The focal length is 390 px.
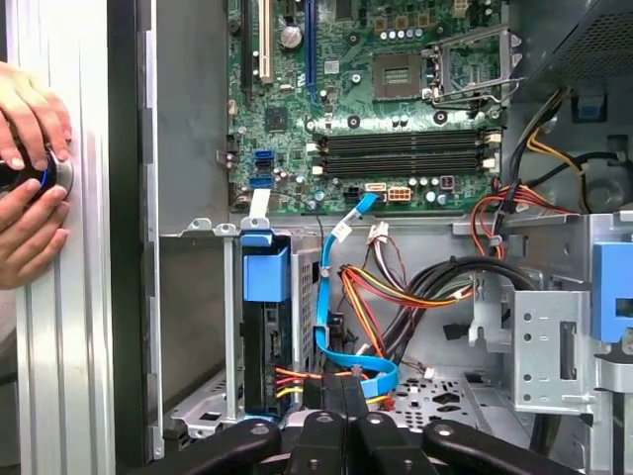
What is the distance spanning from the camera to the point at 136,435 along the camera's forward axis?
0.729 feet

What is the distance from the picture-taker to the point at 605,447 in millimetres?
189

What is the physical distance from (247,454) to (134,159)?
18.1 cm

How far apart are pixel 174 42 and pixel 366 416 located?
0.30m

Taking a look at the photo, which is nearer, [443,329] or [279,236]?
[279,236]

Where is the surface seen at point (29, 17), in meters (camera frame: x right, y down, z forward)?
(-0.319, -0.250, 0.431)

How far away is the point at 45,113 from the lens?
1.305 feet

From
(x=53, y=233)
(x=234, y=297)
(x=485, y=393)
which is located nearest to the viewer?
(x=234, y=297)

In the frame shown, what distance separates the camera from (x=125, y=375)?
22.3cm

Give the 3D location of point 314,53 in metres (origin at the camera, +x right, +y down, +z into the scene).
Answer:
(-0.002, -0.171, 0.352)

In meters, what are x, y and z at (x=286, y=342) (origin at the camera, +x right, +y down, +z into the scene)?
(-0.018, 0.059, 0.232)

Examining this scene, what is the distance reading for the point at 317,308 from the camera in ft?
0.96

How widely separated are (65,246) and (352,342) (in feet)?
1.09

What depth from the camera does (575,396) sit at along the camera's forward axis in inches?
7.47

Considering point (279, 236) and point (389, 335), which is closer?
point (279, 236)

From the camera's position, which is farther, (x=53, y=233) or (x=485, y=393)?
(x=53, y=233)

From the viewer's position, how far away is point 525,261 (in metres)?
0.28

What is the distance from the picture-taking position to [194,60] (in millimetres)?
320

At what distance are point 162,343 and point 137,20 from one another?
0.20 m

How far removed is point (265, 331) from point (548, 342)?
149 mm

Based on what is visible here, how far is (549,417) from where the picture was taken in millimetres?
206

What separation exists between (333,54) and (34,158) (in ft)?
1.03

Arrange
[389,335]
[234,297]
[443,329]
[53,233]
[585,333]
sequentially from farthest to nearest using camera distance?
[53,233] → [443,329] → [389,335] → [234,297] → [585,333]
